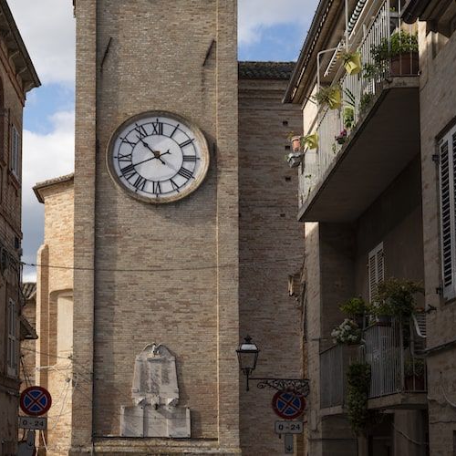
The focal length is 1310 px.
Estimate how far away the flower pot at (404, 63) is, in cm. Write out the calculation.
Endpoints: (389, 65), (419, 65)
Actual size ≈ 33.1 cm
Size in the image = 419 - 389 = 30 px
Depth = focal length · actual size / size in the image = 1310 · 33.1 / 30 = 1445.4 cm
